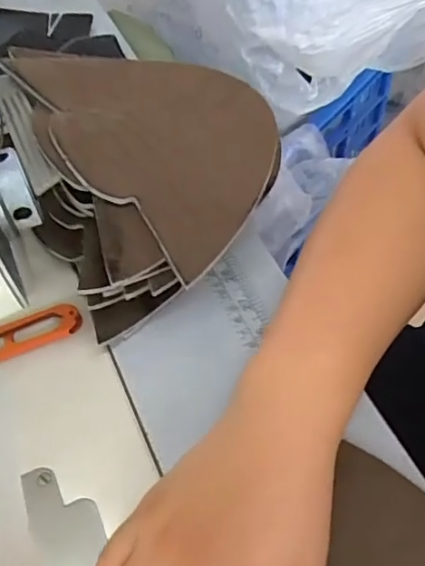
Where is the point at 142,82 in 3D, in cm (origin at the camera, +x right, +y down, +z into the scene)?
(-5.1, -14.5, 40.4)

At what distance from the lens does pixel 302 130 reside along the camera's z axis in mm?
677

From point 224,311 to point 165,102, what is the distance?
15.5cm

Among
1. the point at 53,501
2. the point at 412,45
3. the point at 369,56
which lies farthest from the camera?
the point at 412,45

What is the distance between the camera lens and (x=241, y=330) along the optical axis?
35.3 centimetres

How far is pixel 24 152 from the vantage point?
0.355m

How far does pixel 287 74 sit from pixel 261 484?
0.454 meters

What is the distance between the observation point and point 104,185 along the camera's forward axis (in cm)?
33.7

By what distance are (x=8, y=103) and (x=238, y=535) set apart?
0.309 m

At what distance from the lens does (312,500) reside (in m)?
0.245

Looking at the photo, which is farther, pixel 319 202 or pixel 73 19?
pixel 319 202

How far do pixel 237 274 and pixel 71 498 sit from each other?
6.75 inches

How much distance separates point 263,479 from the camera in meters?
0.243

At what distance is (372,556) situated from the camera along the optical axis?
0.879ft

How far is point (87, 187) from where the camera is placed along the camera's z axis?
1.099ft

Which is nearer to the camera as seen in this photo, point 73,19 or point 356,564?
point 356,564

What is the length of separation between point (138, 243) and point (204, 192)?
5.5 cm

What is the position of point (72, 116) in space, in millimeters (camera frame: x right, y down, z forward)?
(-92, -111, 370)

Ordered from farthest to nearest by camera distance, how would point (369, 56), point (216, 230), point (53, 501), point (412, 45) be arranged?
point (412, 45) → point (369, 56) → point (216, 230) → point (53, 501)

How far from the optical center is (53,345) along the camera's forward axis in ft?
1.143

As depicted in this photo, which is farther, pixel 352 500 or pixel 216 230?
pixel 216 230

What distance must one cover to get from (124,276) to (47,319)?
0.077 m

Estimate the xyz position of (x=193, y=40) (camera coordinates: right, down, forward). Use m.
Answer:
(-0.022, -0.276, 0.633)
